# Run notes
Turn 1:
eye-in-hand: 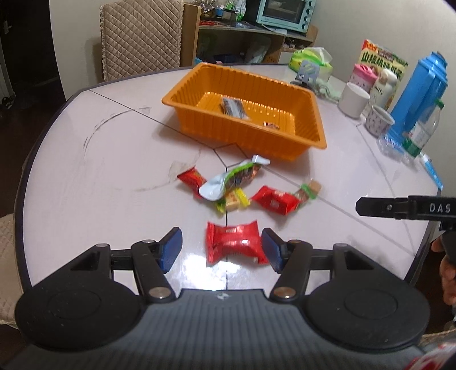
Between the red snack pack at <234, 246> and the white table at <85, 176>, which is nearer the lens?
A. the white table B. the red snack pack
B.
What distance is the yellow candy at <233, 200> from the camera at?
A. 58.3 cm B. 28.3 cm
B.
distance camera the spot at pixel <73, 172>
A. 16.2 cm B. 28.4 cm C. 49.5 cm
B.
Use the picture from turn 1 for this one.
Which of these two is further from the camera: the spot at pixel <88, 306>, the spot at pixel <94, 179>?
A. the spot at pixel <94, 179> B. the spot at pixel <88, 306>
A.
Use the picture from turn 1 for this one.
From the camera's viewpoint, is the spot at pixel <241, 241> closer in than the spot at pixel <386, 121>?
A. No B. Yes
B.
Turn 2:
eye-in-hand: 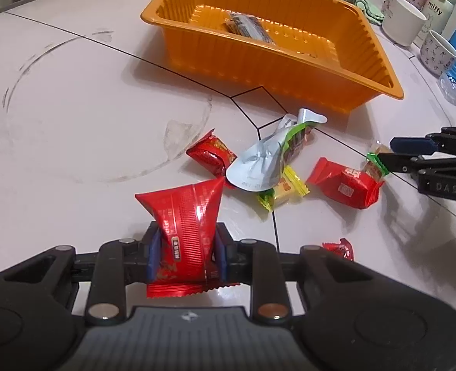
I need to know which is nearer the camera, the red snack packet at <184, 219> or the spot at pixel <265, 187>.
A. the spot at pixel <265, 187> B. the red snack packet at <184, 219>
B.
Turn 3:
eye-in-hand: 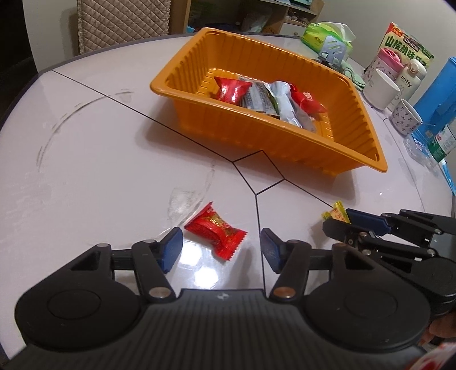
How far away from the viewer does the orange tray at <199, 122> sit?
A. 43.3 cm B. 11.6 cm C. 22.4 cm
C.
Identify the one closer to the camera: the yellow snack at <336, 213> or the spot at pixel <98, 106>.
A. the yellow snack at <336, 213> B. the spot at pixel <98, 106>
A.
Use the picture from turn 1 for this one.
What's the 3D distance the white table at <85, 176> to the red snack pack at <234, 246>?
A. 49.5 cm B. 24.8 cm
B.
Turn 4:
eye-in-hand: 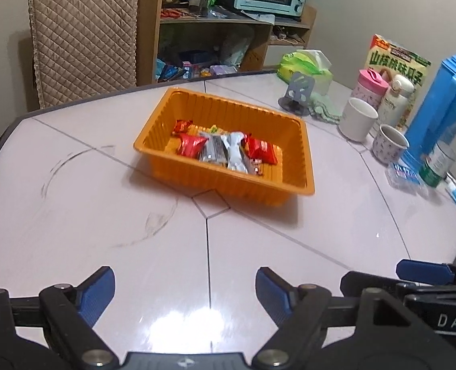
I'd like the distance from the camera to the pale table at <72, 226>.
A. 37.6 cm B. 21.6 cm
A.
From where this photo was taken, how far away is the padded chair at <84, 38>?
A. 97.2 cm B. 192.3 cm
A.
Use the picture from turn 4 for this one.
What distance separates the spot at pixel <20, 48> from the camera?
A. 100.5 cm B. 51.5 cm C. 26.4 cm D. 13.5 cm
A.
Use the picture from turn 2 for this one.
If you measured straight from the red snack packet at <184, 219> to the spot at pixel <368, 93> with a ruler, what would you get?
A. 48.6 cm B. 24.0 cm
B.
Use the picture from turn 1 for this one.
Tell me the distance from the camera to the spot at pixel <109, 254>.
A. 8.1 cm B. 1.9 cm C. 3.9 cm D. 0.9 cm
A.
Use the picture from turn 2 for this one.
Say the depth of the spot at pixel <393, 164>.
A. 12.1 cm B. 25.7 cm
B.
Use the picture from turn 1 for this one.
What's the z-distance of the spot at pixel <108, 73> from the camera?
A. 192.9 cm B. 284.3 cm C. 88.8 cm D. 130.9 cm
C.
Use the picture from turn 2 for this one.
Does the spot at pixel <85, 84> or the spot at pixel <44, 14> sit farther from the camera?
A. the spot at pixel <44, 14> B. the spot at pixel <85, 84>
A.
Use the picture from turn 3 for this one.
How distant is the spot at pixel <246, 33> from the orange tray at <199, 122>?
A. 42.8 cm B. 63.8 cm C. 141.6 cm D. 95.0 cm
A.
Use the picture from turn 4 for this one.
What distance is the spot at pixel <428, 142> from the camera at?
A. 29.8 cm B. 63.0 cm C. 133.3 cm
B.
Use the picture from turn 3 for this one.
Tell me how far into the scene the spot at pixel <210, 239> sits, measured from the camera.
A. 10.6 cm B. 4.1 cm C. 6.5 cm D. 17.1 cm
D.
